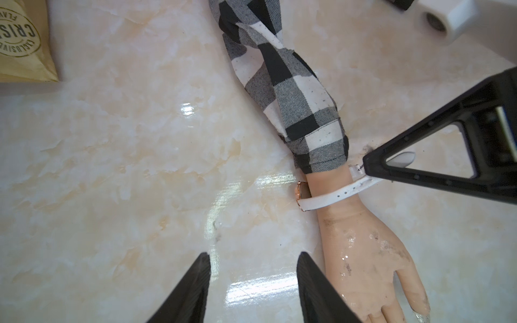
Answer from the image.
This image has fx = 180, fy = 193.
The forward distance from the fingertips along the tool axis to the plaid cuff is 11 centimeters.
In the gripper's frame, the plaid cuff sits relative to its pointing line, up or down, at 7 centimeters up.
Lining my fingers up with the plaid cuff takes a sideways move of 2 centimeters to the right.
